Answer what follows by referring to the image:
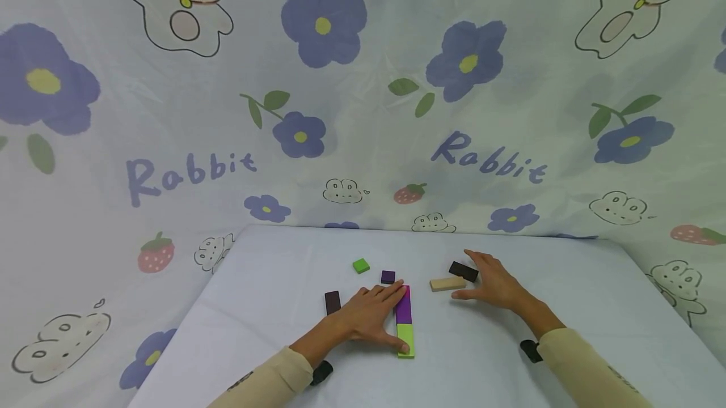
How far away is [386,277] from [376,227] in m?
0.175

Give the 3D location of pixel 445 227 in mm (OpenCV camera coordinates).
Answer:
(191, 71, 712)

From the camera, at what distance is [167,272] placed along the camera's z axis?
21.17 inches

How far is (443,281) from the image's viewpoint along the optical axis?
586 mm

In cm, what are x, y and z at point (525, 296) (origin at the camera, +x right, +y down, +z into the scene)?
(26.7, 18.2, 46.7)

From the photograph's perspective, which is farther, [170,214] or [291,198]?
[291,198]

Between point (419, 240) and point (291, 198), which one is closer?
point (291, 198)

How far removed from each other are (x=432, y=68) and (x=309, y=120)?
232 mm

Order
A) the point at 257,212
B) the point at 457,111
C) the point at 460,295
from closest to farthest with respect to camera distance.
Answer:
the point at 457,111 → the point at 460,295 → the point at 257,212

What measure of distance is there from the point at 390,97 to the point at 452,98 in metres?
0.103

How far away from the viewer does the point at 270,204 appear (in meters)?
0.679

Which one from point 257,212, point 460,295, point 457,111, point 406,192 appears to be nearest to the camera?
point 457,111

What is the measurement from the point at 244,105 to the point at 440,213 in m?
0.500

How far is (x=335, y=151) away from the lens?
20.97 inches

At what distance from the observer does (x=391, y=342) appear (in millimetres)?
453

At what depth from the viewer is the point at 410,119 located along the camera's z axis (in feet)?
1.537

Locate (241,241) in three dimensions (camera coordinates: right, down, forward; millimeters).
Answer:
(-352, 113, 701)

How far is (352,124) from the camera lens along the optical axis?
48.5 centimetres

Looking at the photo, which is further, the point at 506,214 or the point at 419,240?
the point at 419,240

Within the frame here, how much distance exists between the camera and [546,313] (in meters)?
0.438

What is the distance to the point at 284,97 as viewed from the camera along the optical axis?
457mm

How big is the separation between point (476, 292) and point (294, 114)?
1.669ft

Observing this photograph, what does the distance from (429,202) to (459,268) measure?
18.5cm
